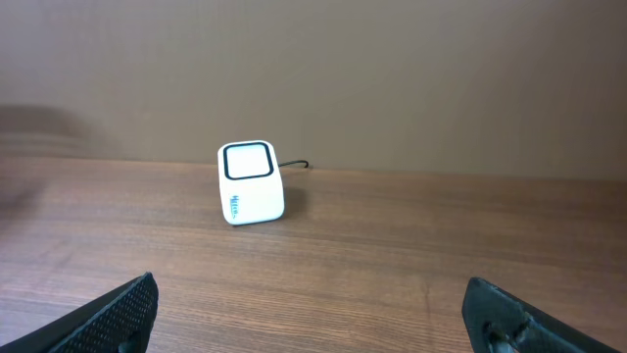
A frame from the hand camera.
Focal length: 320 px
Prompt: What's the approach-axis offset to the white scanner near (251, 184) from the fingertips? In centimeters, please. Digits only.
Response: 34.3

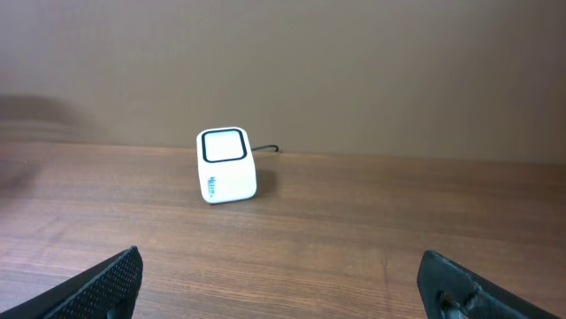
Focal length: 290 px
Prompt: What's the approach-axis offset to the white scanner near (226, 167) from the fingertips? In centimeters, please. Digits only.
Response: 34.2

